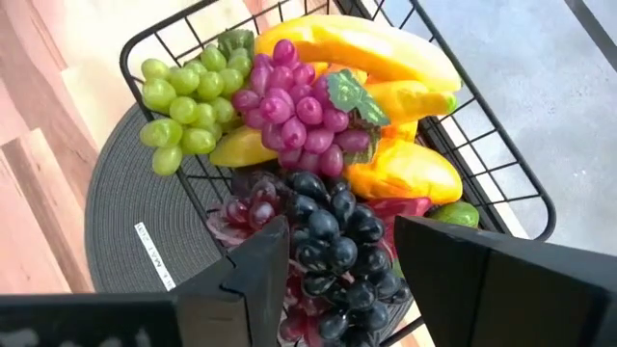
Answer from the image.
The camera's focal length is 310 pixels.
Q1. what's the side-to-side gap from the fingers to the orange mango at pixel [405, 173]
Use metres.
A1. The lateral offset of the orange mango at pixel [405, 173] from the gripper fingertips is 0.059 metres to the right.

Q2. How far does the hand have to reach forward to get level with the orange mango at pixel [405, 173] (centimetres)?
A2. Measured along the approach axis, the fingertips are short of the orange mango at pixel [405, 173] by 13.0 centimetres.

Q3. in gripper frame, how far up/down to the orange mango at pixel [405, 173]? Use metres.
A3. The TCP, moving up or down in the tool frame to center on the orange mango at pixel [405, 173], needs to go 0.029 metres down.

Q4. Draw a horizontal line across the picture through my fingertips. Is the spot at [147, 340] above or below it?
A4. In the picture, the spot at [147, 340] is below the fingertips.

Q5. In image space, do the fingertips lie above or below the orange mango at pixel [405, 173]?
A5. The fingertips appear below the orange mango at pixel [405, 173] in the photo.

